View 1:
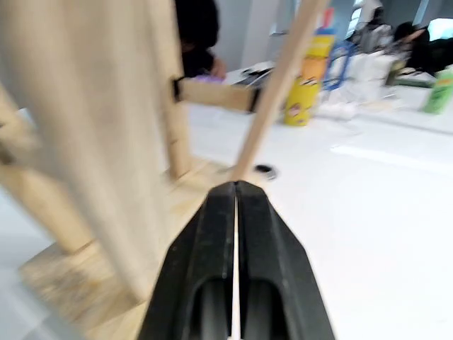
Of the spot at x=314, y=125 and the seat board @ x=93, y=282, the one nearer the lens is the seat board @ x=93, y=282.
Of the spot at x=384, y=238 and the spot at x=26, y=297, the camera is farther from the spot at x=384, y=238.
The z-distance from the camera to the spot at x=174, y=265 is 2.4 in.
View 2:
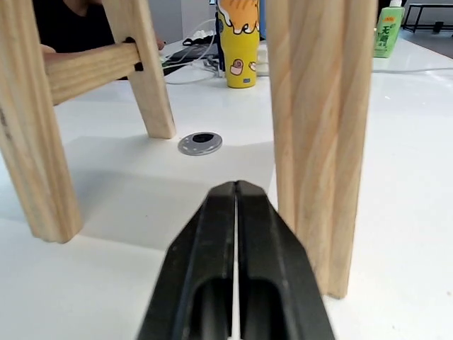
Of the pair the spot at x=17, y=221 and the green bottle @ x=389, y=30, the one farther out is the green bottle @ x=389, y=30.
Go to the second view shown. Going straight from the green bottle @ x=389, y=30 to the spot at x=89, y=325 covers 33.3 in.
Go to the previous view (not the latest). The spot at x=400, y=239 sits 9.5 in from the camera.
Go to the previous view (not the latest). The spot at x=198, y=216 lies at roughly 2.8 in from the camera.
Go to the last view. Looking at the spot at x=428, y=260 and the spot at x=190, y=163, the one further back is the spot at x=190, y=163.
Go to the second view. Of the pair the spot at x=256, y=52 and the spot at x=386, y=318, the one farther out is the spot at x=256, y=52.
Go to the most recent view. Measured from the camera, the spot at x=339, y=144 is 3.5 in away.
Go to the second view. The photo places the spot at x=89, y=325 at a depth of 4.6 in.
